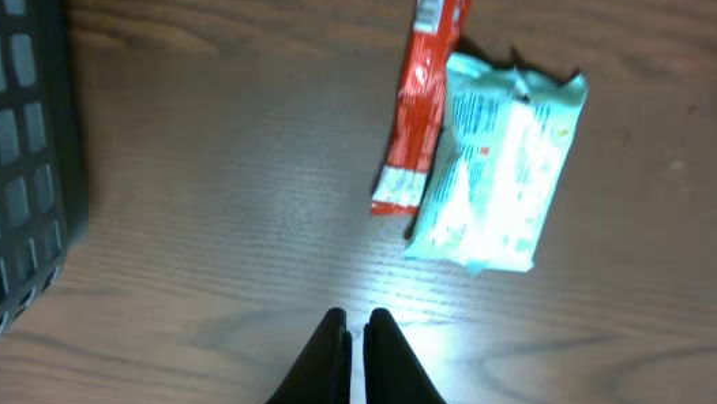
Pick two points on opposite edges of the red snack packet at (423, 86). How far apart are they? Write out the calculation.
Real size ~ 2.6 cm
Opposite edges: (401, 82), (445, 91)
Apparent size = sqrt((445 - 401)**2 + (91 - 82)**2) = 45 px
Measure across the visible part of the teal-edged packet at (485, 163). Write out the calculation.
Real size ~ 7.1 cm
Opposite edges: (437, 153), (556, 180)
Apparent size = sqrt((556 - 437)**2 + (180 - 153)**2) = 122 px
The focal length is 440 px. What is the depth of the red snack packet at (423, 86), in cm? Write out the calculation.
Depth = focal length * real size / apparent size = 440 * 2.6 / 45 = 25.4 cm
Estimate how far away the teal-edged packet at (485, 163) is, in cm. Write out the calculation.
Depth = focal length * real size / apparent size = 440 * 7.1 / 122 = 25.6 cm
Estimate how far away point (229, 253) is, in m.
0.32
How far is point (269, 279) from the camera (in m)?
0.32
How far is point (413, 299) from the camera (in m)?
0.32
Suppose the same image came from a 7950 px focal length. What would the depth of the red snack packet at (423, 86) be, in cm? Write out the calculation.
Depth = focal length * real size / apparent size = 7950 * 2.6 / 45 = 459.3 cm
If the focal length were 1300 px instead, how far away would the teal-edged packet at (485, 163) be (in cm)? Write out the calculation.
Depth = focal length * real size / apparent size = 1300 * 7.1 / 122 = 75.7 cm
